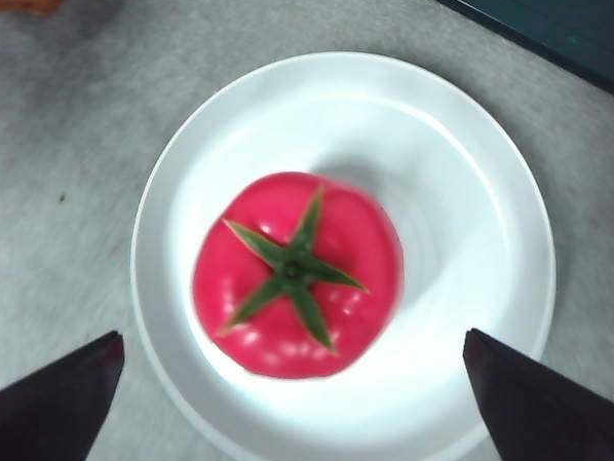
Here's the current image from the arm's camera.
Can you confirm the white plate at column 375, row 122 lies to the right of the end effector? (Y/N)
Y
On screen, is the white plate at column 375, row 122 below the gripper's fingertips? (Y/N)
N
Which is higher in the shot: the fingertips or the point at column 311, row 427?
the fingertips
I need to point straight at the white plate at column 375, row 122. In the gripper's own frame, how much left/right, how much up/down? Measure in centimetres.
3.7 centimetres to the right, 4.3 centimetres up
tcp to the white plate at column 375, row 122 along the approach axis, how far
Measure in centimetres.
around 11.3 centimetres
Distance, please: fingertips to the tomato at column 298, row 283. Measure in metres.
around 0.029 metres
